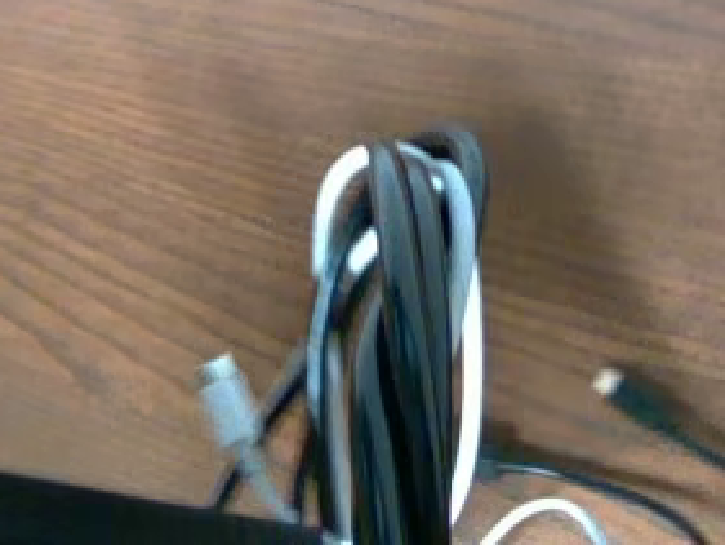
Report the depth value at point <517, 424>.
Around 11.3 inches.

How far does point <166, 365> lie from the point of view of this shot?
About 14.0 inches.

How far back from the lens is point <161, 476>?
About 13.4 inches from the camera.

